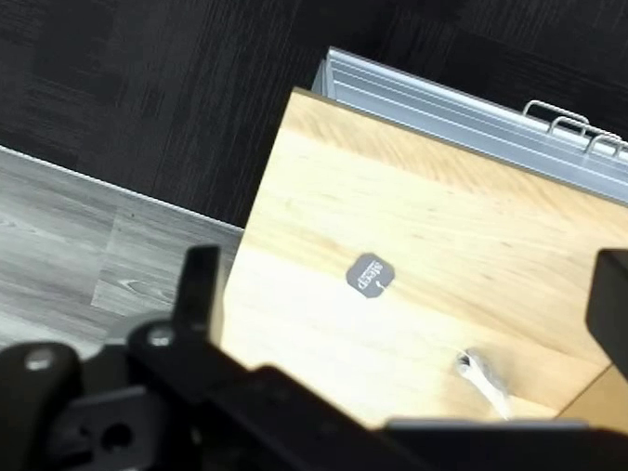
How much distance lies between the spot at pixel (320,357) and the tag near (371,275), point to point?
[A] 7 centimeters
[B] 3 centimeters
[A]

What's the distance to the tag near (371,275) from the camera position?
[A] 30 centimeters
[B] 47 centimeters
[B]

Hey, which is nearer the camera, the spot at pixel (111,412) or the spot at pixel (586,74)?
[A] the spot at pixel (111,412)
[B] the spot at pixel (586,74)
[A]

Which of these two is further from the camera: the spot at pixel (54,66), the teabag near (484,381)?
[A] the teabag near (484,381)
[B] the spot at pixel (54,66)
[B]

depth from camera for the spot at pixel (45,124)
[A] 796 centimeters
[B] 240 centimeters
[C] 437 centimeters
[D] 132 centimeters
[D]

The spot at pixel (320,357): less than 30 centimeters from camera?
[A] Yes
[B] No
[B]

